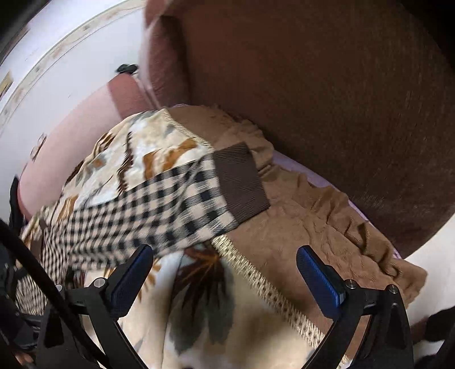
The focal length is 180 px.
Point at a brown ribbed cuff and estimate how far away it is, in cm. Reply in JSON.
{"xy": [241, 185], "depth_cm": 21.1}
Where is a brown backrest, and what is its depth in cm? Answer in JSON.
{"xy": [349, 87], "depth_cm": 12.5}
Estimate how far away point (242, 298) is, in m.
0.155
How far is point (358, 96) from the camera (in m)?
0.122
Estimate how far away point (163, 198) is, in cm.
24.9
